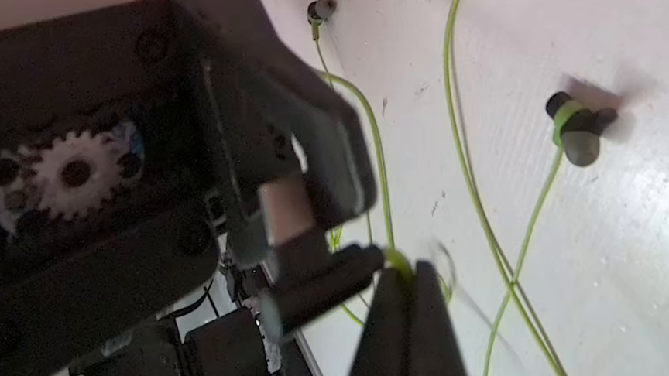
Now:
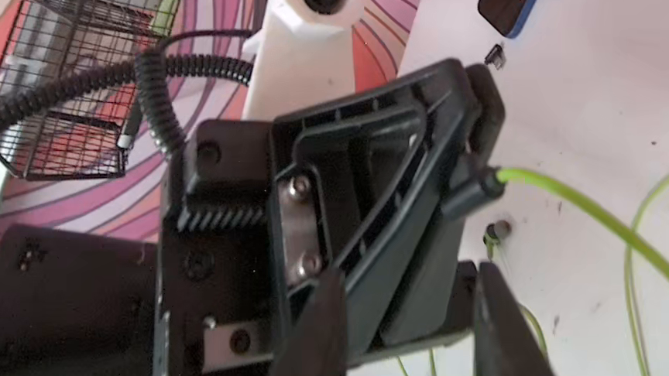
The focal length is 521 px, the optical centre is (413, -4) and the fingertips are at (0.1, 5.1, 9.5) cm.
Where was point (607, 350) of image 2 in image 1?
[430, 134]
